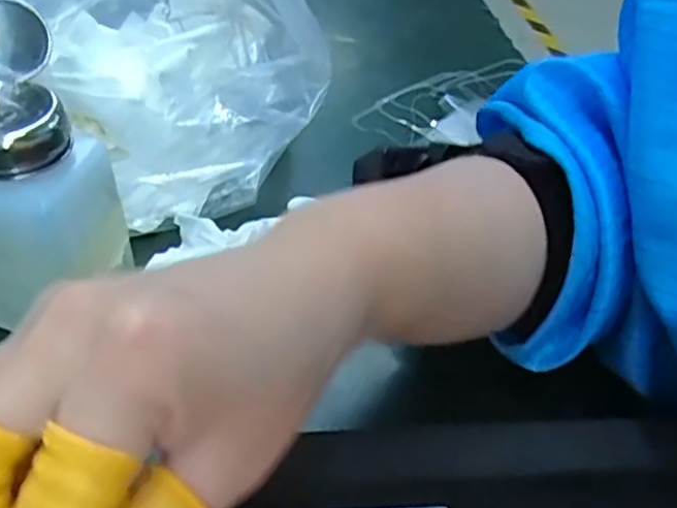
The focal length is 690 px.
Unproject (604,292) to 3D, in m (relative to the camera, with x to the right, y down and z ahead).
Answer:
(0.091, 0.013, 0.242)

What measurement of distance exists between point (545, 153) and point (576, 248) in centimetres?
3.5

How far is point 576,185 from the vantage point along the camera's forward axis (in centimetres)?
23.7

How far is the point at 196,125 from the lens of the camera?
1.116 ft

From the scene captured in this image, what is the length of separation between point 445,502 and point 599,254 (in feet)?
0.33

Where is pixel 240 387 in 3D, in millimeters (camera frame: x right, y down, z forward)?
(-22, 30, 153)

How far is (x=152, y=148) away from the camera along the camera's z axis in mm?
347

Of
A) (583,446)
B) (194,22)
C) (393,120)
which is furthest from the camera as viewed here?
(393,120)

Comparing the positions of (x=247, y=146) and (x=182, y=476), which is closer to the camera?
(x=182, y=476)

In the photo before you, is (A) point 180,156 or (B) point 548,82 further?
(A) point 180,156

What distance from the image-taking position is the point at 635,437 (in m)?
0.25

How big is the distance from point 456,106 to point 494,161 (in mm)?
191

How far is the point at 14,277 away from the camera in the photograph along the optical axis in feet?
0.87

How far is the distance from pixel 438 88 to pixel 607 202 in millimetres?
242

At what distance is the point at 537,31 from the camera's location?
2039 millimetres

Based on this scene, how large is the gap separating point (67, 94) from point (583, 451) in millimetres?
266

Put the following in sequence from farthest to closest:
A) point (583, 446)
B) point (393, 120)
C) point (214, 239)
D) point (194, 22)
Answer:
point (393, 120), point (194, 22), point (214, 239), point (583, 446)

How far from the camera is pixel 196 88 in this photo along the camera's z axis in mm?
346

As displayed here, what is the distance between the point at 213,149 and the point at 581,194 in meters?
0.19

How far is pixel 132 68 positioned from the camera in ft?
1.11

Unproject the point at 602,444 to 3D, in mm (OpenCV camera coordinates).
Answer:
(92, 67, 246)

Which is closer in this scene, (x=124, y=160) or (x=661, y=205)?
(x=661, y=205)

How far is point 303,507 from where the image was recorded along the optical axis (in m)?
0.24
